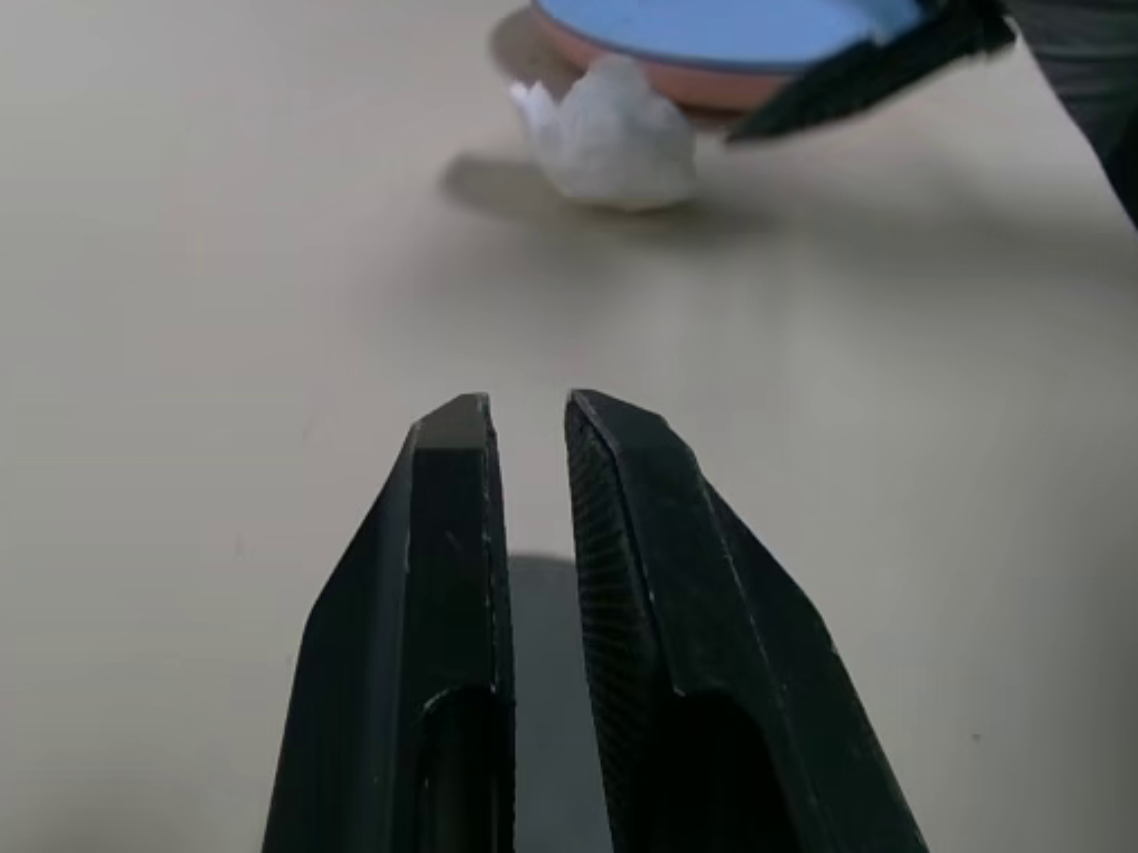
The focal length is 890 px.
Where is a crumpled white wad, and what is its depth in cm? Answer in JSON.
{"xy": [621, 133], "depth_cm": 29.4}
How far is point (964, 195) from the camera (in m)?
0.330
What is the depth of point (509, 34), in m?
0.449
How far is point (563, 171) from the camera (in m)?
0.303
